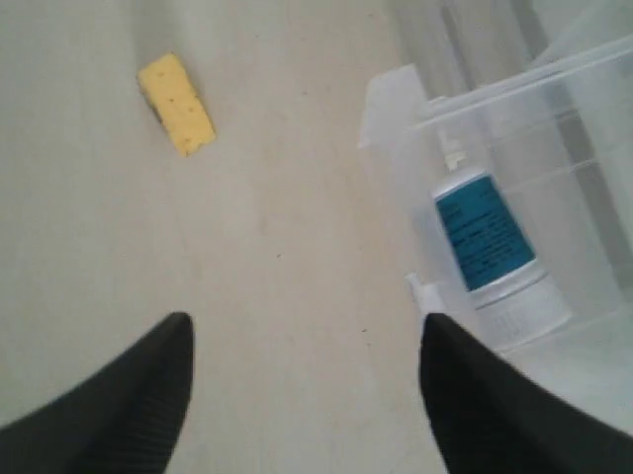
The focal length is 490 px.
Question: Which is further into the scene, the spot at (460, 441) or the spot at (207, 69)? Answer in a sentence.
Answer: When the spot at (460, 441) and the spot at (207, 69) are compared by camera distance, the farther is the spot at (207, 69).

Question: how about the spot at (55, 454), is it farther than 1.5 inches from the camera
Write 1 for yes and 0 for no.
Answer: 1

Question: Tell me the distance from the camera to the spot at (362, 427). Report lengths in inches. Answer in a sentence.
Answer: In this image, the depth of the spot at (362, 427) is roughly 13.9 inches.

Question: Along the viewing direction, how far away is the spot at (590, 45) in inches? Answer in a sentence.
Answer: Judging by eye, the spot at (590, 45) is 8.6 inches from the camera.

